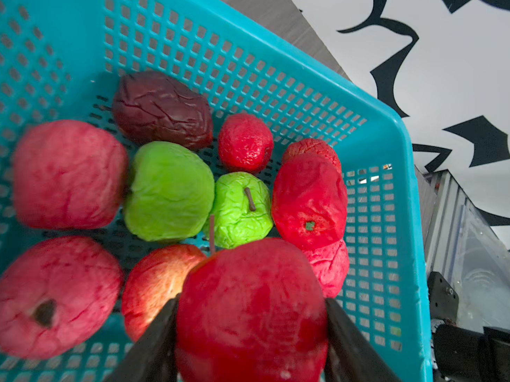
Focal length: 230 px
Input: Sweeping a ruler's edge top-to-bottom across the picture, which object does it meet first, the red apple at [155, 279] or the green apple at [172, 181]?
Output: the green apple
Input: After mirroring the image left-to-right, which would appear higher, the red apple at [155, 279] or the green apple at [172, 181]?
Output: the green apple
